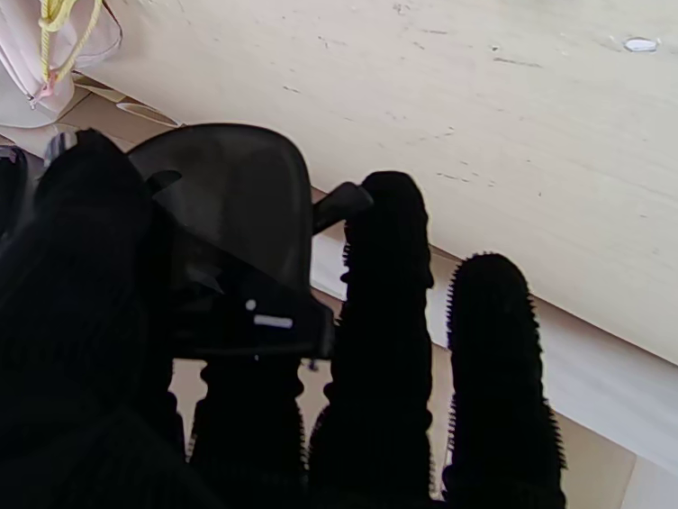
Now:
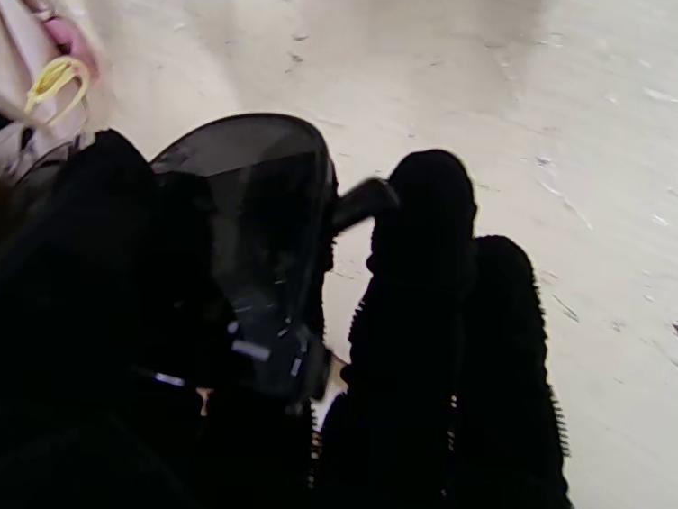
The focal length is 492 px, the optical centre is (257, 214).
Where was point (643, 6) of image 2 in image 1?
out of view
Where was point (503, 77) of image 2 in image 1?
out of view
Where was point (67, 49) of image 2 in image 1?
out of view
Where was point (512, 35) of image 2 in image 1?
out of view
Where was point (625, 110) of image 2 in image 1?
out of view
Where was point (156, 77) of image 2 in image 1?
out of view
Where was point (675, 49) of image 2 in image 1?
out of view
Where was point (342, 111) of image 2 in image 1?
out of view
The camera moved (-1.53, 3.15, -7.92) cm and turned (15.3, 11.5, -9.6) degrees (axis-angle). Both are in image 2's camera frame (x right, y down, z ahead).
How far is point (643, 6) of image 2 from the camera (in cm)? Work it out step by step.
In image 1: out of view, so can't triangulate
Depth ~ 17.3 cm
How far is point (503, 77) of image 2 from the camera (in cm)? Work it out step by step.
In image 1: out of view, so can't triangulate
Depth ~ 22.2 cm
